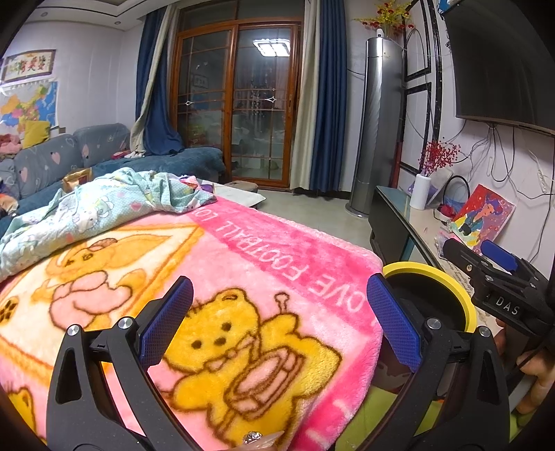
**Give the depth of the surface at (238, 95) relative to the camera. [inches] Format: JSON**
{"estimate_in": 90}

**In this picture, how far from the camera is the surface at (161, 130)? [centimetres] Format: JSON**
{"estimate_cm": 219}

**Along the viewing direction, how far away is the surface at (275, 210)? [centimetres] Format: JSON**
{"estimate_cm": 199}

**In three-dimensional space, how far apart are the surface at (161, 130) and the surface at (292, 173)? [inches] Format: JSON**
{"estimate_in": 67}

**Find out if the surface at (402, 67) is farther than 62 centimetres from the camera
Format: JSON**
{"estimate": true}

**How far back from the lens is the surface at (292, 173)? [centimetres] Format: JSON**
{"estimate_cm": 225}

